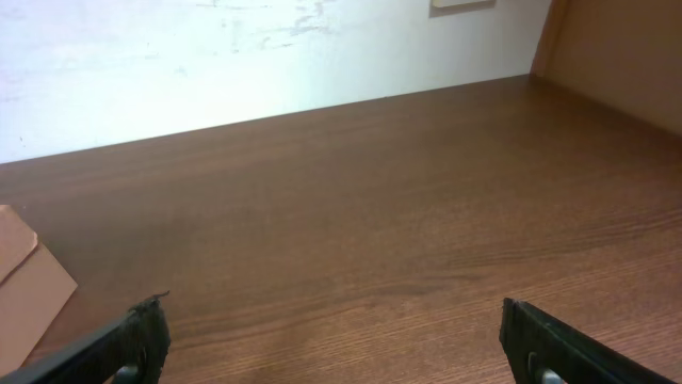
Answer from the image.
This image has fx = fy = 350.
<question>Must the jaws be moved left so they line up with the box at column 27, row 288? Write 1 for yes and 0 for no.</question>
<answer>1</answer>
<question>Approach-axis distance from fingertips to the box at column 27, row 288, please. Roughly is fine.</question>
<answer>0.14 m or so.</answer>
